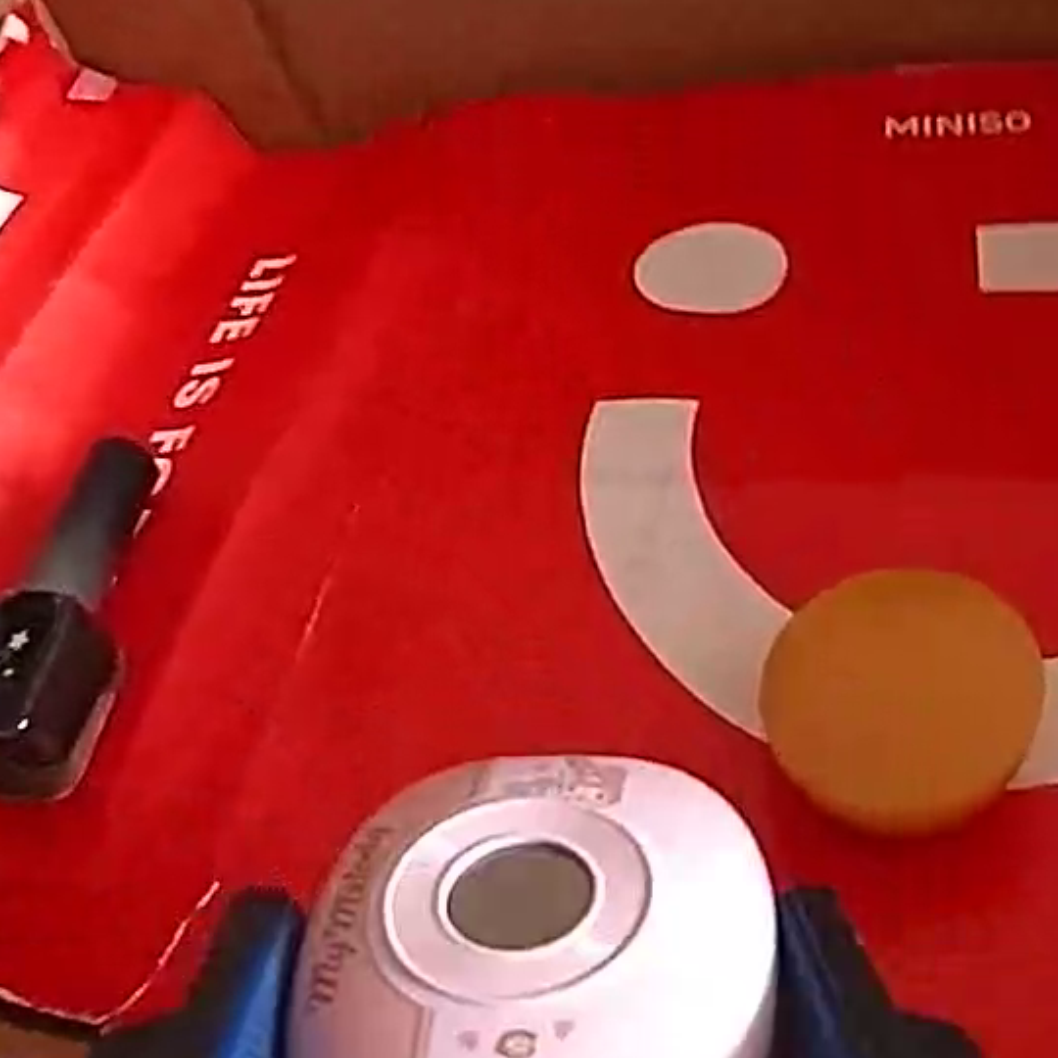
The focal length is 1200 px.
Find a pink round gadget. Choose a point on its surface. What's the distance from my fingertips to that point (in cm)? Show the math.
Where the fingertips would meet: at (541, 943), depth ~ 12.9 cm
Pink round gadget: at (529, 1017), depth ~ 9.6 cm
Ahead = object depth - fingertip depth = 9.6 - 12.9 = -3.3 cm
Right of the fingertips ~ -0.1 cm
Down from the fingertips ~ -0.3 cm
Straight-line distance = sqrt(ahead**2 + right**2 + down**2) = sqrt((-3.3)**2 + (-0.1)**2 + (-0.3)**2) = 3.3 cm
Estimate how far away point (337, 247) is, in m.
0.288
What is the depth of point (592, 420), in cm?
21.9
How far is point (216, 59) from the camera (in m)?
0.310
